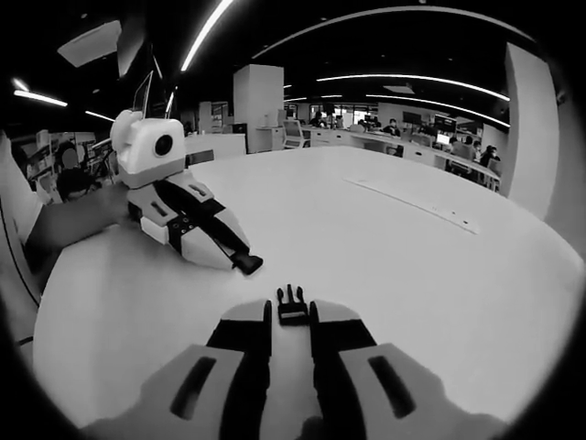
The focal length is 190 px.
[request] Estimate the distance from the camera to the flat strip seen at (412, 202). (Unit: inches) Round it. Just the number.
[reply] 12
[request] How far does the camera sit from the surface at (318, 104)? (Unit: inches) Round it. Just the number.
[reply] 206
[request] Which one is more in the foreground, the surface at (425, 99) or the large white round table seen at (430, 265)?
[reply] large white round table seen at (430, 265)
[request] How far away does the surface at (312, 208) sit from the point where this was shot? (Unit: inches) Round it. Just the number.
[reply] 11
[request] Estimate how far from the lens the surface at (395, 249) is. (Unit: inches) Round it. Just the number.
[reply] 7
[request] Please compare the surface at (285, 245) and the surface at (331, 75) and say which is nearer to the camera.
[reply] surface at (285, 245)
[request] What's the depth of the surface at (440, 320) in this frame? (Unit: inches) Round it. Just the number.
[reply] 4
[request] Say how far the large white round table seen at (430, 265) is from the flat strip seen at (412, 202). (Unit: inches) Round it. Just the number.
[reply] 7
